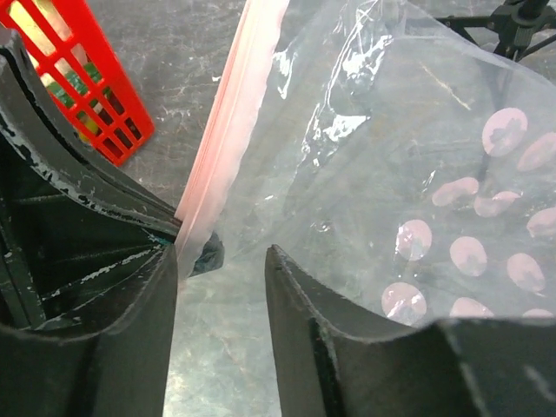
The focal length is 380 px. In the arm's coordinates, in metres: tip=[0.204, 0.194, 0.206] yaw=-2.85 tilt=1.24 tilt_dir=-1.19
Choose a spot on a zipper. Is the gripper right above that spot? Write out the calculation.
Zipper: at (232, 122)
Spot straight below the gripper: (280, 302)
Gap right in the image ~ 0.010 m (measured parallel to the ground, though from here the point appears left of the landing spot)
Gap up in the image ~ 0.046 m
Image right, in the arm's axes = (cos(yaw), sin(yaw)) = (cos(-2.85), sin(-2.85)) = (-0.958, -0.287)
Image up, in the arm's axes = (-sin(yaw), cos(yaw)) = (0.287, -0.958)
Move = gap right * image right + gap up * image up = 0.010 * (-0.958, -0.287) + 0.046 * (0.287, -0.958) = (0.004, -0.047) m
Goal = tip + move = (0.204, 0.194) + (0.004, -0.047) = (0.208, 0.147) m
Distance to move = sqrt(0.004**2 + (-0.047)**2) = 0.047 m
Lined up (within 0.02 m)? 0.047 >= 0.02, so no
